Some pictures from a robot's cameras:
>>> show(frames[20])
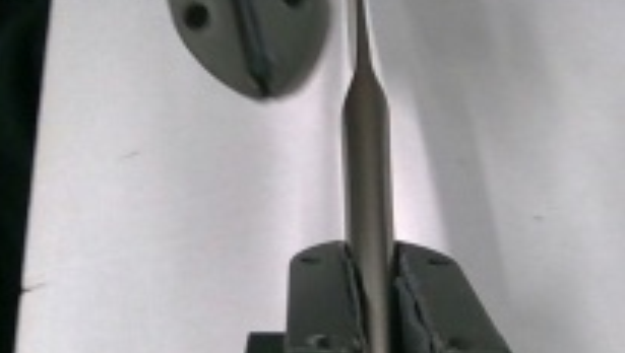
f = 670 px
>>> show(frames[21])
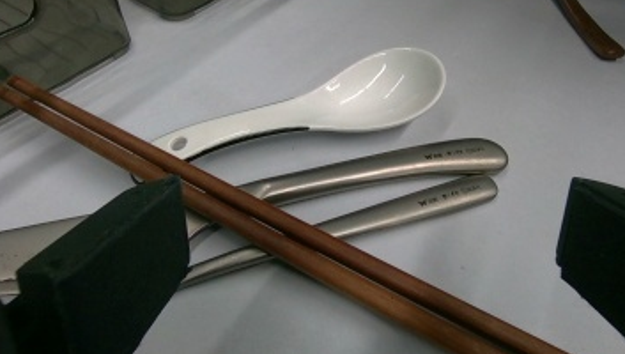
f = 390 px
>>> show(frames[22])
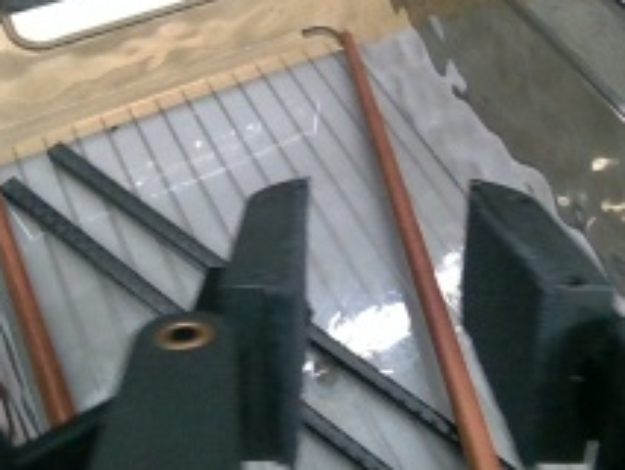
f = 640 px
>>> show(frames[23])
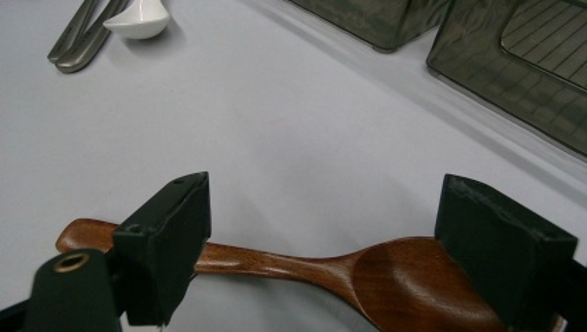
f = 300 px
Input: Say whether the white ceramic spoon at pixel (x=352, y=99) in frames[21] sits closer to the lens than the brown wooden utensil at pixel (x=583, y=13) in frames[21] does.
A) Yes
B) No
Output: A
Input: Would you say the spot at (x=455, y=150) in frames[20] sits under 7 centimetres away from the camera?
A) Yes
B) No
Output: B
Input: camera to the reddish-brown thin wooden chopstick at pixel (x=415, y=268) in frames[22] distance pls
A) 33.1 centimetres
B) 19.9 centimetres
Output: B
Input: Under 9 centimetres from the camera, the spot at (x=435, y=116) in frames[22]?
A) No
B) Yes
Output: A
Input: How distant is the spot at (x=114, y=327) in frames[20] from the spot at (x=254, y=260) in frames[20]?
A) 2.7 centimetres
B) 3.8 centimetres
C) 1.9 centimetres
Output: B
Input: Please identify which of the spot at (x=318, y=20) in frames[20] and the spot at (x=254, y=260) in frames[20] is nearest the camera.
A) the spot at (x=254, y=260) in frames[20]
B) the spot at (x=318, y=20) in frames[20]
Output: B
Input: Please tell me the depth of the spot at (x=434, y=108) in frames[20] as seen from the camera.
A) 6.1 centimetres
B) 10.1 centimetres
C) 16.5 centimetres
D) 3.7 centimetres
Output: C
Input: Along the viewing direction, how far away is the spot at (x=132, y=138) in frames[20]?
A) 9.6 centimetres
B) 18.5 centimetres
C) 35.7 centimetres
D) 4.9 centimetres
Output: B
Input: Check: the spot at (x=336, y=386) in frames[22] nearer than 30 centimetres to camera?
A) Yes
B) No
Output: A
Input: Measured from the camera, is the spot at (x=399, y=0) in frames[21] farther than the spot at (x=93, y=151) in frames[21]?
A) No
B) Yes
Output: B
